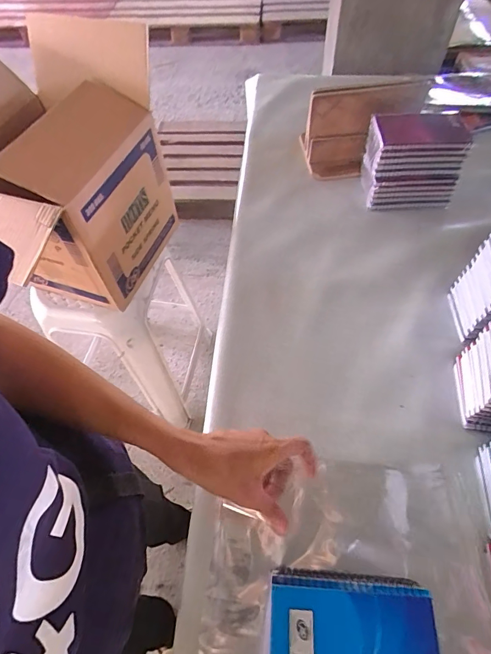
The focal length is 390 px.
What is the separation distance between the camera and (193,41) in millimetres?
2202

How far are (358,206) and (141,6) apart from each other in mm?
2416

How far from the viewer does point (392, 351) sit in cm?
49.2

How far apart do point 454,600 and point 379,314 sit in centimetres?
31.5

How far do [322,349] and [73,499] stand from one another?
33.3cm

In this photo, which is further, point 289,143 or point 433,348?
point 289,143

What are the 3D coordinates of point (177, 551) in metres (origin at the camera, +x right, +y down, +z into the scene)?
(-0.187, 0.614, 1.066)

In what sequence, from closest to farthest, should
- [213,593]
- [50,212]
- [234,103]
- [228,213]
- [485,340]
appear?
[213,593] < [485,340] < [50,212] < [228,213] < [234,103]

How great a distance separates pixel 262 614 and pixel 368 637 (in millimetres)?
98

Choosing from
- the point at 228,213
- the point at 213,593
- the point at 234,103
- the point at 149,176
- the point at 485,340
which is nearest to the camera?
the point at 213,593

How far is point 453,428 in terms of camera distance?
44.4 centimetres

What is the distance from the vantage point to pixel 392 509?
40.5 cm

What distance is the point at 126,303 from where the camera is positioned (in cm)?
84.2

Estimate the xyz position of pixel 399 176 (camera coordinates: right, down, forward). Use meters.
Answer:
(0.230, -0.225, 0.581)

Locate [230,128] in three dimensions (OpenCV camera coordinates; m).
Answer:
(-0.063, -0.864, 1.695)

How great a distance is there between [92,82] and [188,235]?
3.086 feet

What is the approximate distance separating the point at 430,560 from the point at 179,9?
2674mm

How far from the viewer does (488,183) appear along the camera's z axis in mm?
630

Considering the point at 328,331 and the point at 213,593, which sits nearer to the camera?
the point at 213,593

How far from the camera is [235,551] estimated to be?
0.388 m

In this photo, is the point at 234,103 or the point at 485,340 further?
the point at 234,103

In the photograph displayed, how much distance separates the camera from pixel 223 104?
1899mm

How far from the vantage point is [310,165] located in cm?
66.5
